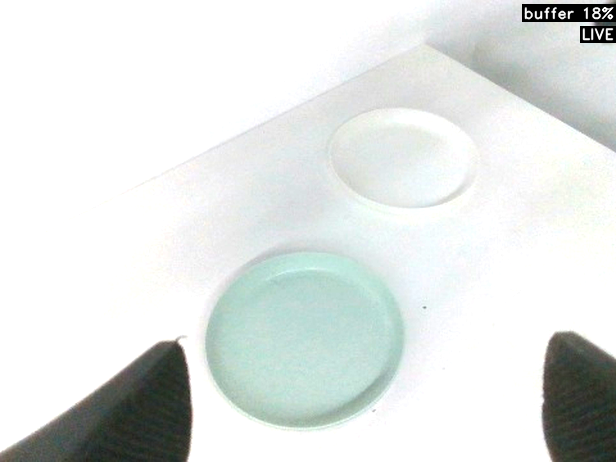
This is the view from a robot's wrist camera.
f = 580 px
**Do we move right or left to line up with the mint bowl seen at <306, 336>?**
left

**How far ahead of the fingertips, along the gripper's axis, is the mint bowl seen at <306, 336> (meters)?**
0.383 m

